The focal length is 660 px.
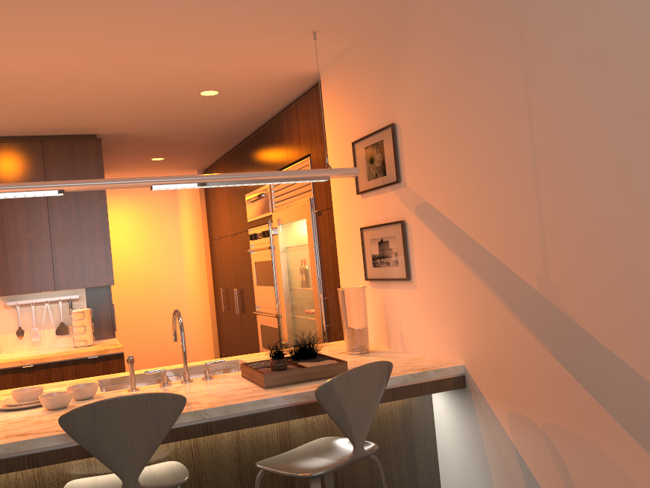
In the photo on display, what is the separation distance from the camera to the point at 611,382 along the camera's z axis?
84.2 inches

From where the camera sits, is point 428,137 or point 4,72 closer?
point 428,137

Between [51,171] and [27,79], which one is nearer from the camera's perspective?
[27,79]

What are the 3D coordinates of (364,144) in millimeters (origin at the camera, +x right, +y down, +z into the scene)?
(213, -543, 3613)

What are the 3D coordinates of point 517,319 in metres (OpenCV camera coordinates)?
(0.74, 0.29, 2.55)

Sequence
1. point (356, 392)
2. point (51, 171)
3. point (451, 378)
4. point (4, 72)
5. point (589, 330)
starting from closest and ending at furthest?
1. point (589, 330)
2. point (356, 392)
3. point (451, 378)
4. point (4, 72)
5. point (51, 171)

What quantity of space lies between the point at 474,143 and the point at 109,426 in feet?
5.74

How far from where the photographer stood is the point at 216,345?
775 cm

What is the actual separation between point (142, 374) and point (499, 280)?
1.96 m

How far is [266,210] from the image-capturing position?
5.50 meters

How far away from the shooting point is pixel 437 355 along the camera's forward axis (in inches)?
122

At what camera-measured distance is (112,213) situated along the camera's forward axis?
892 cm

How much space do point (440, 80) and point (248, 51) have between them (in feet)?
3.92

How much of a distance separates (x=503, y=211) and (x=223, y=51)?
1812mm

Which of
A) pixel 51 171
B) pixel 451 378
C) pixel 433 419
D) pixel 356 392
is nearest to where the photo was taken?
pixel 356 392

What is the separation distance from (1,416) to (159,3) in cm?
185

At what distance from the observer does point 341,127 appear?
390cm

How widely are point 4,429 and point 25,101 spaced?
2413mm

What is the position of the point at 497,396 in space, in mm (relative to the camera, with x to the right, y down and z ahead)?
(701, 620, 2706)

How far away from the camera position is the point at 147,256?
9066mm

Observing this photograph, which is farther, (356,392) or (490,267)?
(490,267)

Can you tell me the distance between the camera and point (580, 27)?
2137 millimetres

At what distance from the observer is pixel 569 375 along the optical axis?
2314mm
